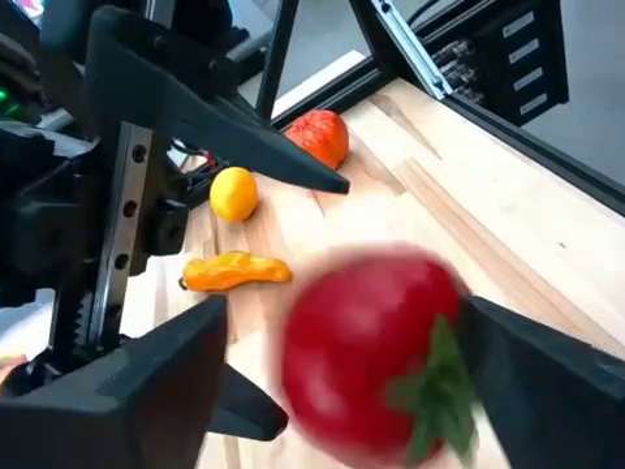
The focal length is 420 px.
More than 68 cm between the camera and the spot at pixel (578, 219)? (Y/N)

N

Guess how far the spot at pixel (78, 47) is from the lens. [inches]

Approximately 4.8 in

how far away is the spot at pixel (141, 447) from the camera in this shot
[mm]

Approximately 62 mm

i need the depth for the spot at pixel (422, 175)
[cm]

Approximately 41.7 cm

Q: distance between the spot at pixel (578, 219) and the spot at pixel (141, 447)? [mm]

Approximately 327 mm

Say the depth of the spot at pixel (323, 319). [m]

Approximately 0.104 m

